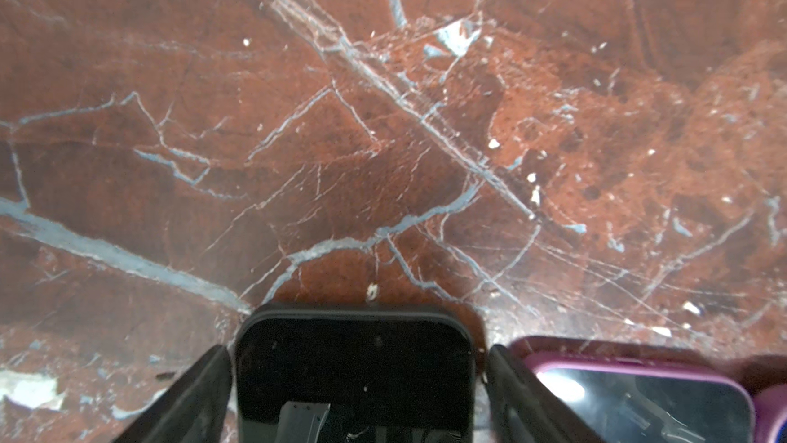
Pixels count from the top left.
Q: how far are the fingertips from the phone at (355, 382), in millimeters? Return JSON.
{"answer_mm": 5}
